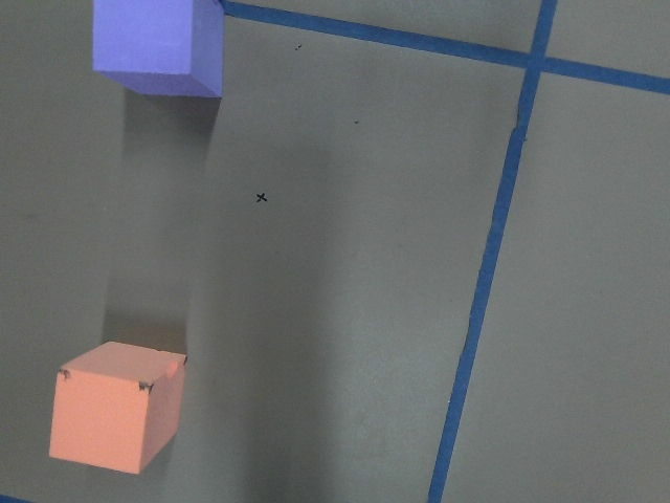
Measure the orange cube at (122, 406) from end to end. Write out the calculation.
True size ≈ 8.6 cm
Endpoints: (55, 395), (179, 417)
Size in the image = √((179 − 55)² + (417 − 395)²) = 126 px
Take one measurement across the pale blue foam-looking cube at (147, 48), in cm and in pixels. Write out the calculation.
True size ≈ 8.0 cm
Endpoints: (93, 48), (222, 48)
Size in the image = 222 − 93 = 129 px
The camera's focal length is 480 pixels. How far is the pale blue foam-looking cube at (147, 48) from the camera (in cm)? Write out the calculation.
Distance = focal length × true size / size in the image = 480 × 8.0 / 129 = 29.8 cm
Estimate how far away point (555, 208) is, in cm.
33.0
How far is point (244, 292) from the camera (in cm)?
34.9
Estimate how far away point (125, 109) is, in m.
0.343
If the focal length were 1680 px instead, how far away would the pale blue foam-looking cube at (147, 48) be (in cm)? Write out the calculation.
Distance = focal length × true size / size in the image = 1680 × 8.0 / 129 = 104.2 cm
